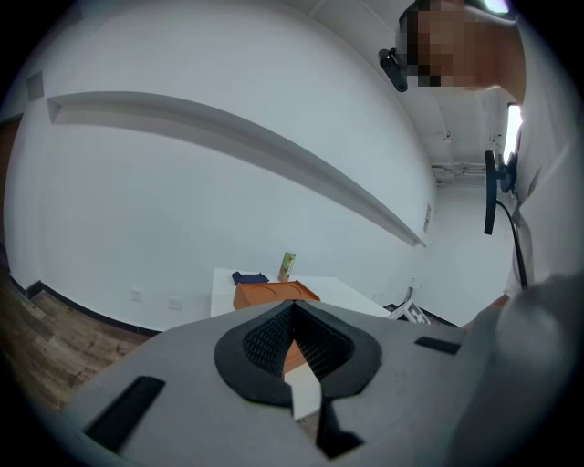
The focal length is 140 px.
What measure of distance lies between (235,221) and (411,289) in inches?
151.58

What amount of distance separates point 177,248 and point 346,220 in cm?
124.1

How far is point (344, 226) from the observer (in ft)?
3.804

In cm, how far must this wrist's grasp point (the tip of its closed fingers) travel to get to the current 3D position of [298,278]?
70.8

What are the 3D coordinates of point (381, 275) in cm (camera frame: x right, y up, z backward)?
(124.4, -59.3, -170.7)

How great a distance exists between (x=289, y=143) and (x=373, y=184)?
0.788 meters

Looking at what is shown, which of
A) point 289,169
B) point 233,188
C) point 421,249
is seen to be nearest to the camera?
point 233,188

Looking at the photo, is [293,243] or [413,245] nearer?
[293,243]

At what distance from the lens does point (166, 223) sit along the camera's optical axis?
585 mm

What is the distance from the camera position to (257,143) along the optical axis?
28.39 inches

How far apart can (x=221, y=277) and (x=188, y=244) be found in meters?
0.331

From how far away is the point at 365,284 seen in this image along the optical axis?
152.7 centimetres

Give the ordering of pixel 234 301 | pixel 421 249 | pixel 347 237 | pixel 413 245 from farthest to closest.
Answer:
pixel 421 249 > pixel 413 245 > pixel 347 237 > pixel 234 301

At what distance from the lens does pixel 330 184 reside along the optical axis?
1016mm

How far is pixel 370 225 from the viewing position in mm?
1342

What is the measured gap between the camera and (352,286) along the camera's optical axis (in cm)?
140.5

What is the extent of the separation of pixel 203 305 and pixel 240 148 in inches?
39.28

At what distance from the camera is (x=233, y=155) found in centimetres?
67.9

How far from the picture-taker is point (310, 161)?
2.769ft

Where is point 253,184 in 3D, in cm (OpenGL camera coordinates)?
(-23.5, 28.3, -76.4)

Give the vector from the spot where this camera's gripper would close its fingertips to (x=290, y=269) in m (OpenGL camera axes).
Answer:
(-0.022, -0.125, -0.550)

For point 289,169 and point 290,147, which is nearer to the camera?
point 290,147

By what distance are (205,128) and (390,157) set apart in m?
1.568

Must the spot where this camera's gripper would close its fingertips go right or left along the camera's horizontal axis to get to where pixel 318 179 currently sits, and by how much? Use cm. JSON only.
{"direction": "right", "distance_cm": 17.7}

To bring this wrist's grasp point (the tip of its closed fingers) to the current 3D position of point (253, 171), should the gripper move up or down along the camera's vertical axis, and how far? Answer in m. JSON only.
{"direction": "up", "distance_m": 0.417}

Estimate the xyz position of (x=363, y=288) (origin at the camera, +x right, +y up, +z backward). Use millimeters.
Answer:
(865, -690, -1530)

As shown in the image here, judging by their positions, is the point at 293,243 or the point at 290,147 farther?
the point at 293,243
